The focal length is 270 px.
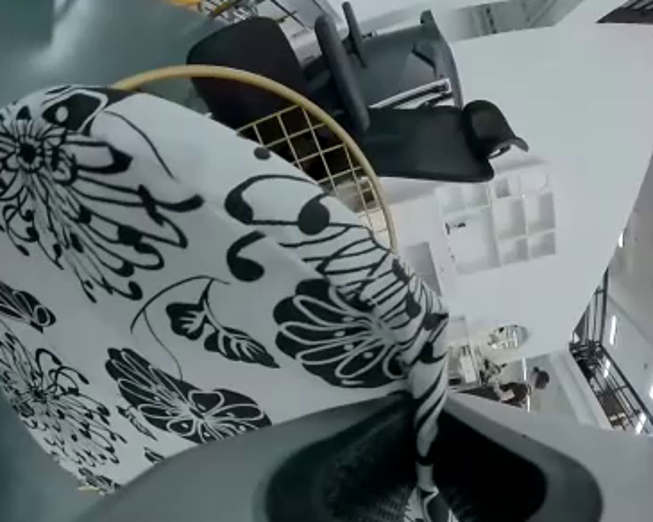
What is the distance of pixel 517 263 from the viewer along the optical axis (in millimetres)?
2327

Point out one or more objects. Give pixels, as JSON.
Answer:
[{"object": "cushion", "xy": [163, 294]}]

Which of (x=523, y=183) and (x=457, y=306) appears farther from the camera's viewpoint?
(x=457, y=306)

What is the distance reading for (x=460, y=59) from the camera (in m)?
1.911

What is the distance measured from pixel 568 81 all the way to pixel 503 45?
0.712 meters

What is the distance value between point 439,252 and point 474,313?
115.0cm

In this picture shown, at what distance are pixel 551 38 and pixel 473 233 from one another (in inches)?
83.56

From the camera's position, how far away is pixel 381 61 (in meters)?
1.111

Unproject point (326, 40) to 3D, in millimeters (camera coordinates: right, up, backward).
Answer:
(-24, 365, -391)

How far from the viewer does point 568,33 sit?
54.88 inches

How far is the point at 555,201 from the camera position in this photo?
1.978 meters

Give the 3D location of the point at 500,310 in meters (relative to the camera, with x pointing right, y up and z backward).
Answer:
(1.949, -0.581, -2.618)

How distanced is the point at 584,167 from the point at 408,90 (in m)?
2.144

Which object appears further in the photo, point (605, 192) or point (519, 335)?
point (519, 335)

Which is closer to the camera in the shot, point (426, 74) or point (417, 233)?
point (426, 74)

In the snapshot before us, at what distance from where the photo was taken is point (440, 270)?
87.60 inches

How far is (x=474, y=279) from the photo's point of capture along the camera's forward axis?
2559mm

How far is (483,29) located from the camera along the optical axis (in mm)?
2999
